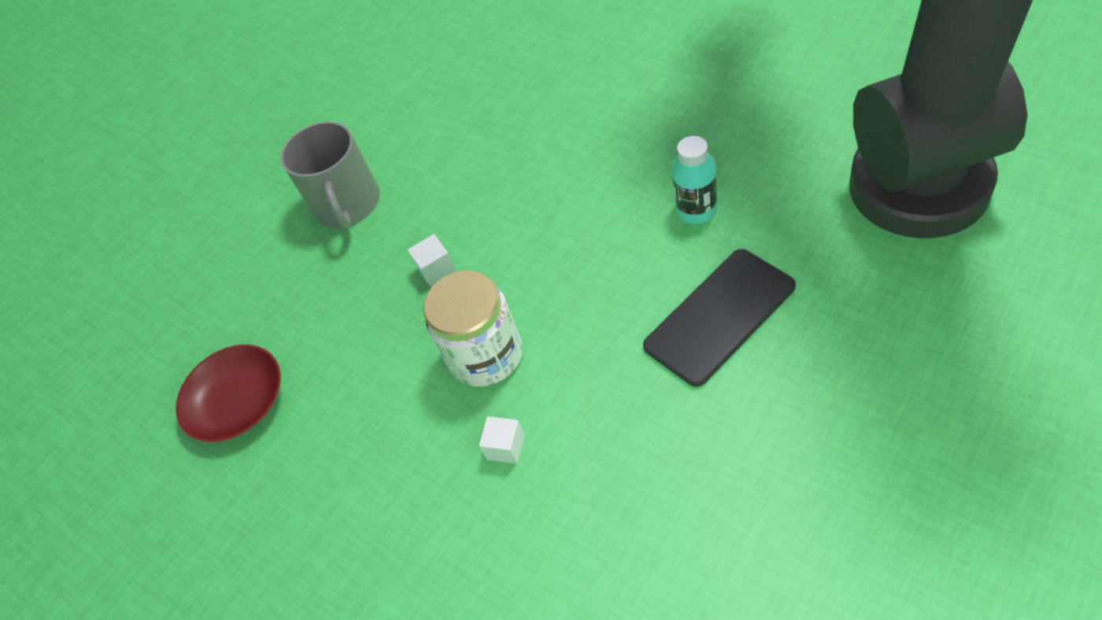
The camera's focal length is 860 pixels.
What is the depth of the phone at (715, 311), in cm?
90.8
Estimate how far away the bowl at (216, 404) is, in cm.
86.0
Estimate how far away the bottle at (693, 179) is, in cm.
90.0
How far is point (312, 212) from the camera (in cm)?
103.1
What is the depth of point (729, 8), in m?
1.129
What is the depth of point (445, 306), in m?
0.811
